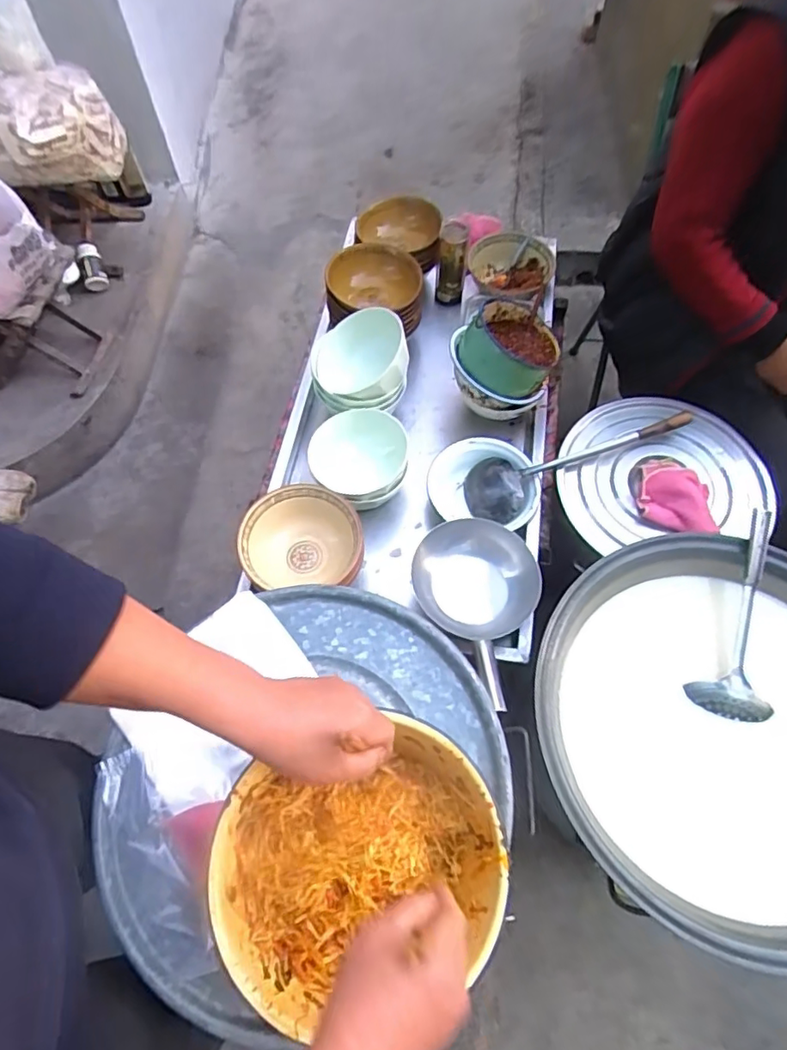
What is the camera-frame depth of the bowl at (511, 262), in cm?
127.3
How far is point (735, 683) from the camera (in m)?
0.779
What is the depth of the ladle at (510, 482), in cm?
102.7
